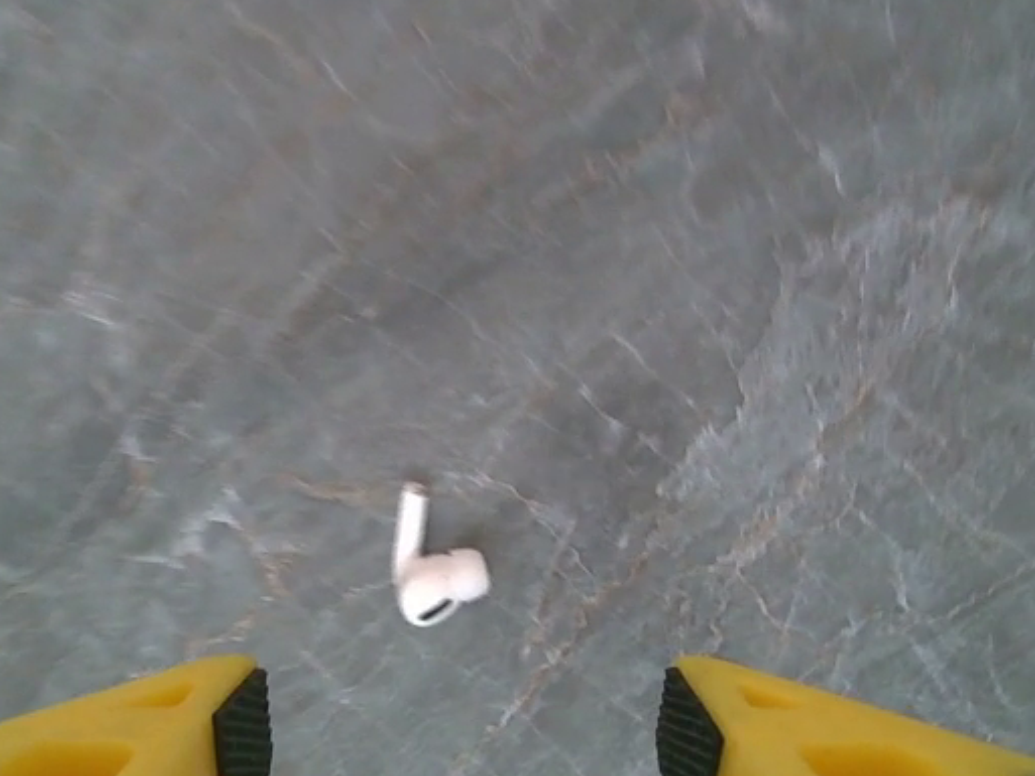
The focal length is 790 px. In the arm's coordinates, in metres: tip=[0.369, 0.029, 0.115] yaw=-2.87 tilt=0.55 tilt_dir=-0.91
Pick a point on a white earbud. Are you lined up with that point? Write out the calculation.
White earbud: pixel (434, 583)
Going straight down, the gripper lands at: (557, 564)
Error right in the image ≈ -0.028 m
Error up in the image ≈ -0.004 m
Image right, in the arm's axes = (cos(yaw), sin(yaw)) = (cos(-2.87), sin(-2.87)) = (-0.963, -0.268)
Image up, in the arm's axes = (-sin(yaw), cos(yaw)) = (0.268, -0.963)
Move = error right × image right + error up × image up = -0.028 × (-0.963, -0.268) + (-0.004) × (0.268, -0.963) = (0.026, 0.011) m
Goal = tip + move = (0.369, 0.029) + (0.026, 0.011) = (0.395, 0.040) m
Length of the move = √(0.026² + 0.011²) = 0.028 m
Lined up (within 0.02 m)? 0.028 ≥ 0.02, so no
